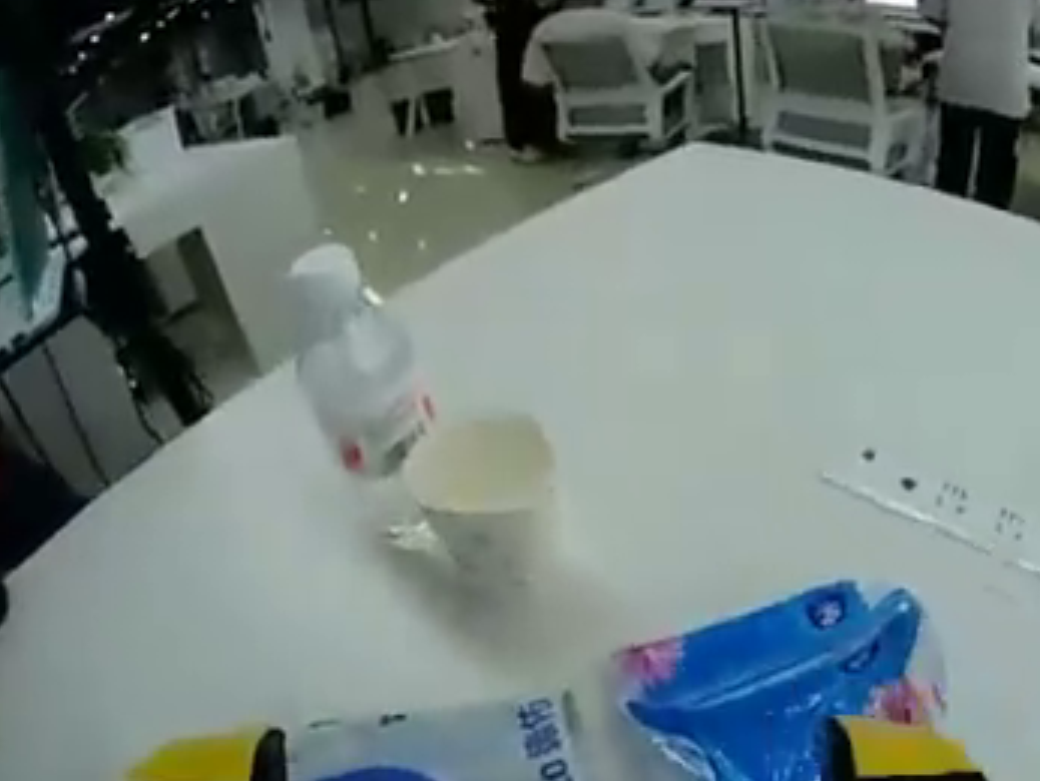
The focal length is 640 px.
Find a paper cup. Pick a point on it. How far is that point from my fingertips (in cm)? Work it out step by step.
Where the fingertips would meet: pixel (600, 725), depth: about 12.8 cm
Paper cup: pixel (482, 476), depth: about 28.9 cm
Ahead = object depth - fingertip depth = 28.9 - 12.8 = 16.1 cm
Right of the fingertips: about -4.1 cm
Down from the fingertips: about -5.1 cm
Distance = sqrt(ahead^2 + right^2 + down^2) = sqrt(16.1^2 + (-4.1)^2 + (-5.1)^2) = 17.4 cm
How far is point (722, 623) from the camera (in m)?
0.288
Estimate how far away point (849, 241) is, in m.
0.593
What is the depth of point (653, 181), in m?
0.783
